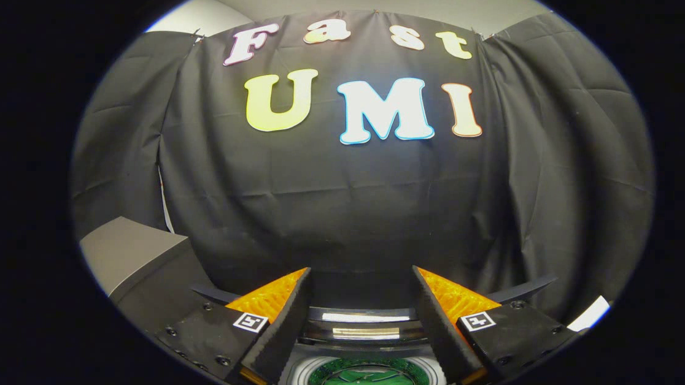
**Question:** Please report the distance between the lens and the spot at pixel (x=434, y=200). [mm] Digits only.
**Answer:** 751

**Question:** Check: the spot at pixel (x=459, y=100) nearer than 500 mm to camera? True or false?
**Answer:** false

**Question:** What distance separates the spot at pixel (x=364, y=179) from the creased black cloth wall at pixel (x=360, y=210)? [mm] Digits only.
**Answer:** 137

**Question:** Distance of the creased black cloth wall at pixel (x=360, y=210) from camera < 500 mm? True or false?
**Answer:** false

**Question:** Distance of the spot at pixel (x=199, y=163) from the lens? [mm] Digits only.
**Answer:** 758

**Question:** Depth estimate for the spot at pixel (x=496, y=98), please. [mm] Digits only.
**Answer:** 649

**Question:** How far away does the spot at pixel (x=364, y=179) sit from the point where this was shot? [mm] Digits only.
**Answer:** 760

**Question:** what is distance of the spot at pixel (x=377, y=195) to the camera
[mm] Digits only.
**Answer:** 762

